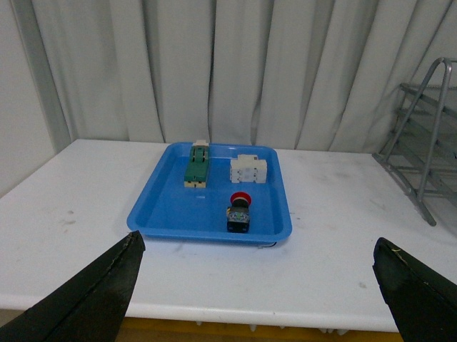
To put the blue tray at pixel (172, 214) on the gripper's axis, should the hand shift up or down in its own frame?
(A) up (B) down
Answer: (B) down
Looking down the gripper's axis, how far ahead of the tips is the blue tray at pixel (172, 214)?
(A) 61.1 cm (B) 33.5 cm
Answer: (B) 33.5 cm
